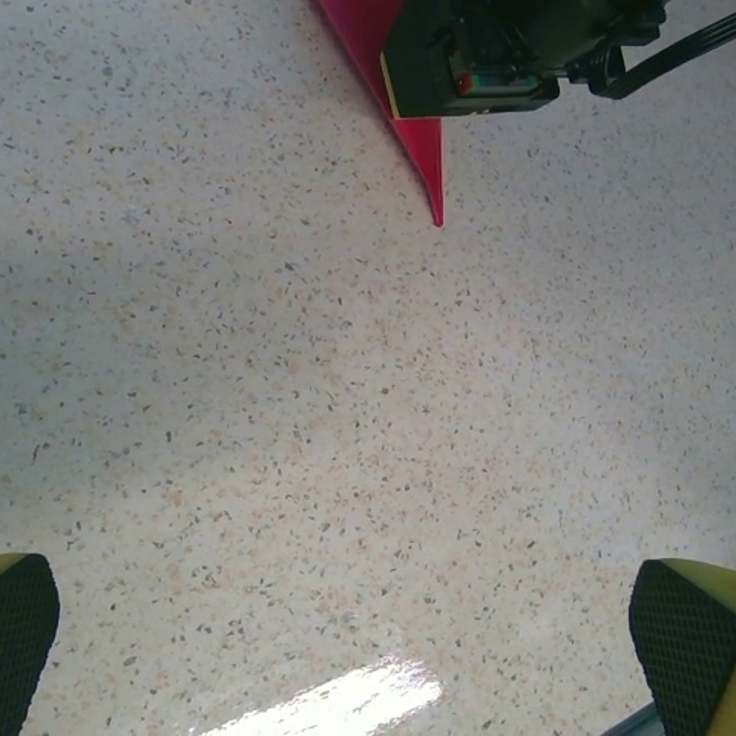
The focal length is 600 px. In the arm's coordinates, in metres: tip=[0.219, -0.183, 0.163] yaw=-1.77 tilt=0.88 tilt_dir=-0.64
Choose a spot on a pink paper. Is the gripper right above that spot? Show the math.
Pink paper: pixel (362, 22)
Spot straight below the gripper: (156, 563)
Offset right in the image ≈ 0.081 m
Offset up in the image ≈ 0.283 m
Image right, in the arm's axes = (cos(yaw), sin(yaw)) = (cos(-1.77), sin(-1.77)) = (-0.198, -0.980)
Image up, in the arm's axes = (-sin(yaw), cos(yaw)) = (0.980, -0.198)
Move = offset right · image right + offset up · image up = 0.081 · (-0.198, -0.980) + 0.283 · (0.980, -0.198) = (0.261, -0.135) m
Goal = tip + move = (0.219, -0.183) + (0.261, -0.135) = (0.480, -0.318) m
Distance to move = √(0.261² + (-0.135)²) = 0.294 m
Lined up (within 0.02 m)? 0.294 ≥ 0.02, so no
